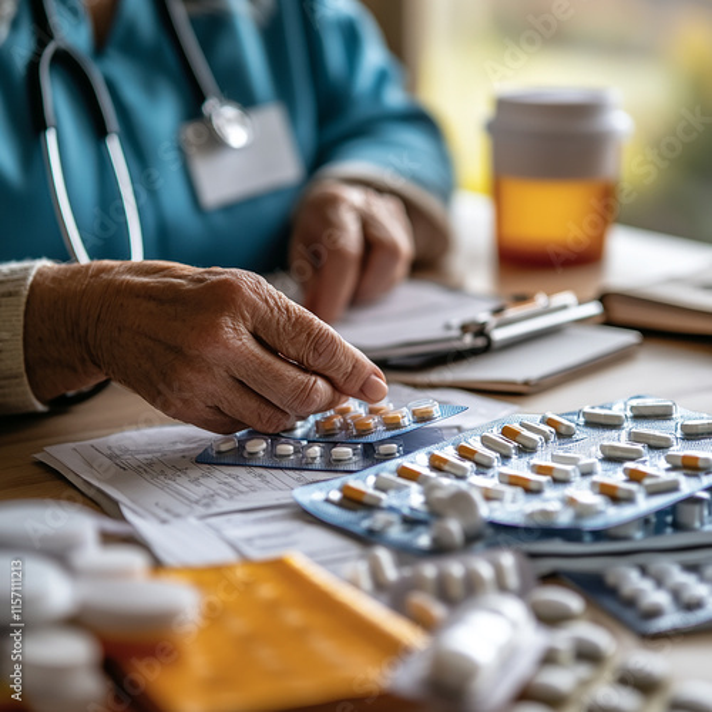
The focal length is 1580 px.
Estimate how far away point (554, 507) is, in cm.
57.3
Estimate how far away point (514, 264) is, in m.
0.99
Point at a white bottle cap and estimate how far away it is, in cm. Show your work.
Position in the image: (558, 133)
Opposite edges: (491, 135), (631, 131)
Apparent size = √((631 - 491)² + (135 - 131)²) = 140 px
Physical size ≈ 8.4 cm
Distance = focal length × physical size / apparent size = 1580 × 8.4 / 140 = 94.8 cm
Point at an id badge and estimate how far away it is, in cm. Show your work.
Position in the image: (245, 161)
Opposite edges: (190, 174), (295, 145)
Apparent size = √((295 - 190)² + (174 - 145)²) = 109 px
Physical size ≈ 6.8 cm
Distance = focal length × physical size / apparent size = 1580 × 6.8 / 109 = 98.6 cm
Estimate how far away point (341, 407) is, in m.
0.69
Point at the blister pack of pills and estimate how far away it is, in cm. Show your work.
Position in the image: (312, 450)
Opposite edges: (195, 459), (440, 439)
Apparent size = √((440 - 195)² + (459 - 439)²) = 246 px
Physical size ≈ 10.2 cm
Distance = focal length × physical size / apparent size = 1580 × 10.2 / 246 = 65.5 cm
